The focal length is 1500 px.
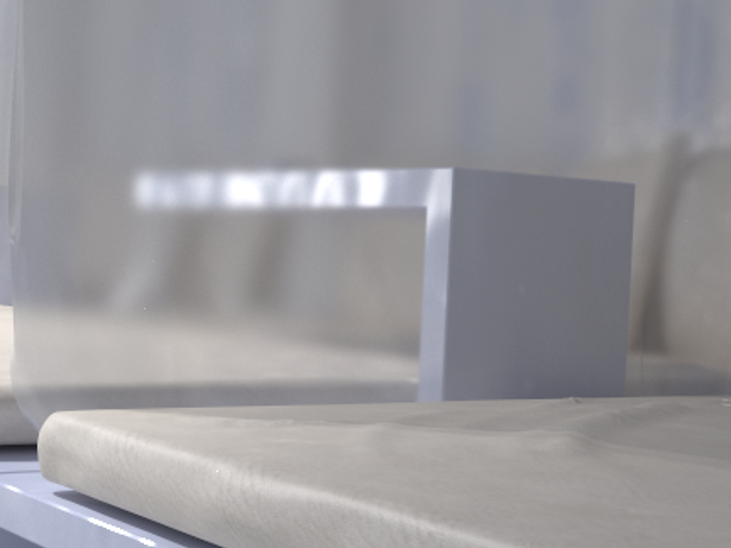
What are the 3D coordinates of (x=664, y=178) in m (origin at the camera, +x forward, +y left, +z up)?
(2.67, -0.52, 0.17)

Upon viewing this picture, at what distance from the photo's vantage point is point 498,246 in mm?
2380

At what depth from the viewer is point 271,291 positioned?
2.15 metres

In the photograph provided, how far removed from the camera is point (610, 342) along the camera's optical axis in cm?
256

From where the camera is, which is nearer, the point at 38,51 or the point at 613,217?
the point at 38,51

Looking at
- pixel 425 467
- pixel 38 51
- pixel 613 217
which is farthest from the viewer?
pixel 613 217

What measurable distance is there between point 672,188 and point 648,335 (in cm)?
26

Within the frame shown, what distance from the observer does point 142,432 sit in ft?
5.35

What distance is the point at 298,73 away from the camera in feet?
7.03

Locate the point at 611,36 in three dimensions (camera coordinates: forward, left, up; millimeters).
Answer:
(2551, -412, 400)

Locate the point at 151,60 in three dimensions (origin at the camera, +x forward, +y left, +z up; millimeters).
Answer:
(2029, 292, 292)

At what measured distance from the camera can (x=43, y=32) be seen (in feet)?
6.36

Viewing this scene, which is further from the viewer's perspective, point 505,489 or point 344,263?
point 344,263

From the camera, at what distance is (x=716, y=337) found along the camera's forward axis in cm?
273

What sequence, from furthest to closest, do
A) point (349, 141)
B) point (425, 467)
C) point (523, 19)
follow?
1. point (523, 19)
2. point (349, 141)
3. point (425, 467)

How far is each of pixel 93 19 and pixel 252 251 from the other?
1.29 feet

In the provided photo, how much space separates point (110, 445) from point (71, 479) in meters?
0.11

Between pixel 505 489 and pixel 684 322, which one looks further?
pixel 684 322

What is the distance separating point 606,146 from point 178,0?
0.84m

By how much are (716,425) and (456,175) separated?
62cm

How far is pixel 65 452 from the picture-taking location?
1719 mm

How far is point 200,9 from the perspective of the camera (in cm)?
206

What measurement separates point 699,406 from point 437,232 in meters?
0.48
